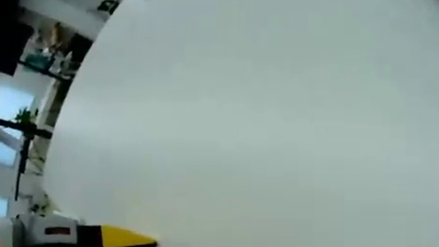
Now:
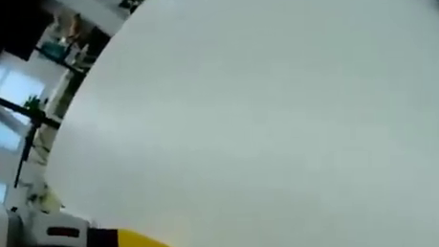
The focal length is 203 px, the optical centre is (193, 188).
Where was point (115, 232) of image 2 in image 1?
[99, 227]
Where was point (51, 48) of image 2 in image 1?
[35, 60]
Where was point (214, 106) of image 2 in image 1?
[180, 105]
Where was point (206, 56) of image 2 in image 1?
[172, 56]
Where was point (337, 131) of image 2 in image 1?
[290, 114]
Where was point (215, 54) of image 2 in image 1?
[180, 53]
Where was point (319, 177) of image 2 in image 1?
[274, 160]
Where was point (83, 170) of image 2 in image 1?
[76, 177]
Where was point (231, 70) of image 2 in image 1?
[194, 68]
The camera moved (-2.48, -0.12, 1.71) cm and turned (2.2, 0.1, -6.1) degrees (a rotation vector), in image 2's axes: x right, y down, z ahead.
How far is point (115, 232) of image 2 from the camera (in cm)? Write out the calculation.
In image 1: (99, 227)
Lens distortion: too large to triangulate
Depth by eye ≈ 13.4 cm
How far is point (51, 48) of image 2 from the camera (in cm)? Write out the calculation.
In image 1: (35, 60)
Lens distortion: too large to triangulate
Depth by eye ≈ 115.8 cm
